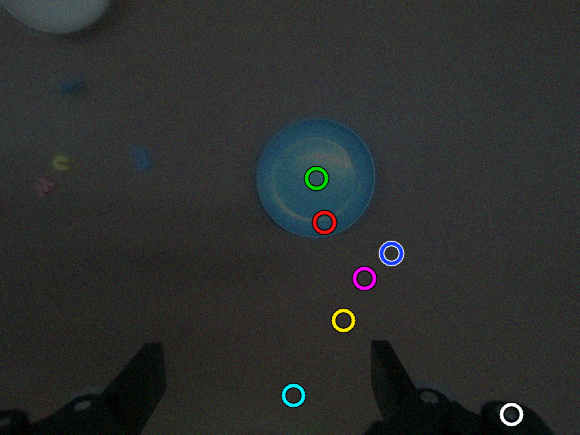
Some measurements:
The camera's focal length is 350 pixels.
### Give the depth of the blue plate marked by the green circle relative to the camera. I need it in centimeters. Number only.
60.0

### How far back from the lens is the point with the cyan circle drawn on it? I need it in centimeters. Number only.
66.3

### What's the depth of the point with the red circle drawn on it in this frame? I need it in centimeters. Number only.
60.5

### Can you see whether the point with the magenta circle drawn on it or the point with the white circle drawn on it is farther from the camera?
point with the magenta circle drawn on it

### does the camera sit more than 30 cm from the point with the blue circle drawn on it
yes

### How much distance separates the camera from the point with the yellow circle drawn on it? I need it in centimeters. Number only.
64.3

